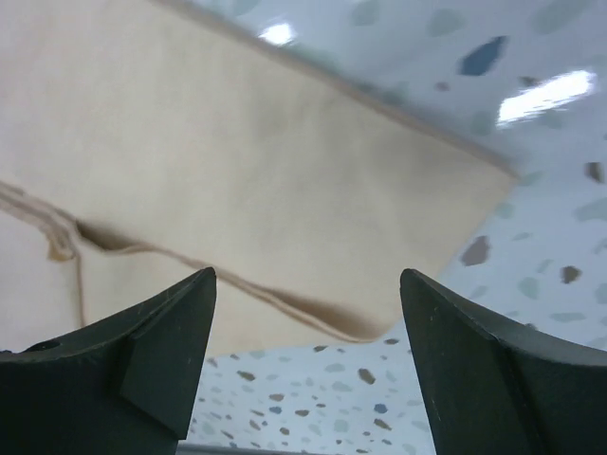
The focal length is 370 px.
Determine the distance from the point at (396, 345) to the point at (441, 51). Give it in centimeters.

19.9 cm

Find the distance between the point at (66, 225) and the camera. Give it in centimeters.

29.7 cm

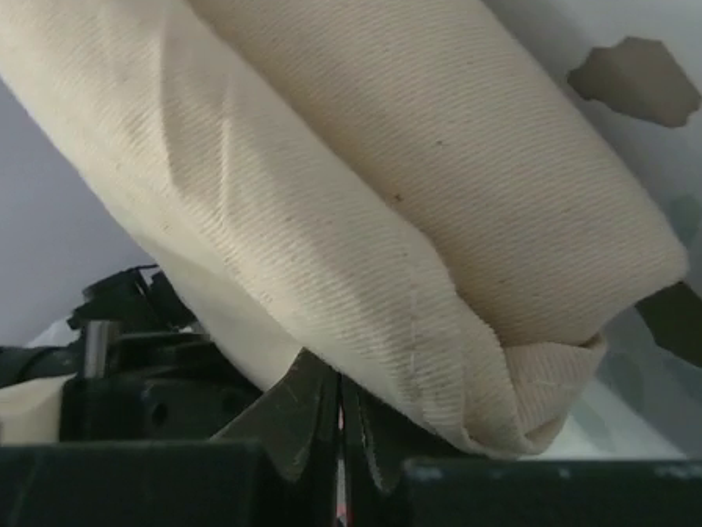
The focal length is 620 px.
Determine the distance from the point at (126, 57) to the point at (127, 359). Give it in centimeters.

14.7 cm

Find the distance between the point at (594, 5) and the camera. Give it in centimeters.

8.1 cm

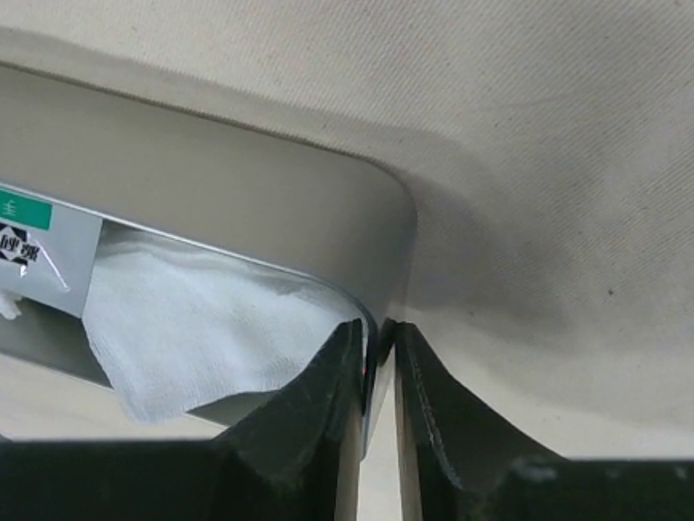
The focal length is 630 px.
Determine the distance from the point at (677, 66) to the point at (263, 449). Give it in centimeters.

8.0 cm

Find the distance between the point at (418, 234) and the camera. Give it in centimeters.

13.8 cm

